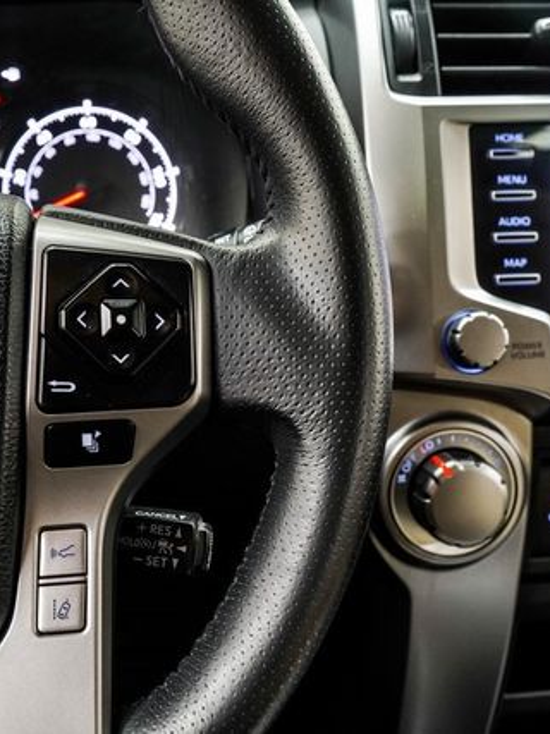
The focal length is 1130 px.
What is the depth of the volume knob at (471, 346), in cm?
45.7
